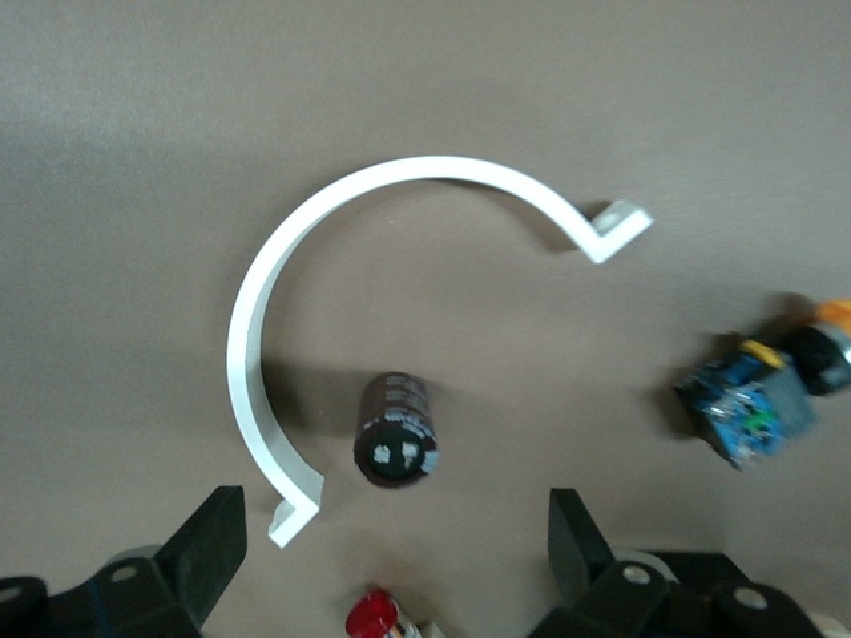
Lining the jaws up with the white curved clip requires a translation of 8.0 centimetres to the right and 9.7 centimetres up.
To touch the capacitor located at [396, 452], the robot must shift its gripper 0.1 centimetres to the left, 1.6 centimetres up and 1.6 centimetres forward.
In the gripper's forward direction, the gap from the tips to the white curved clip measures 3.1 centimetres.
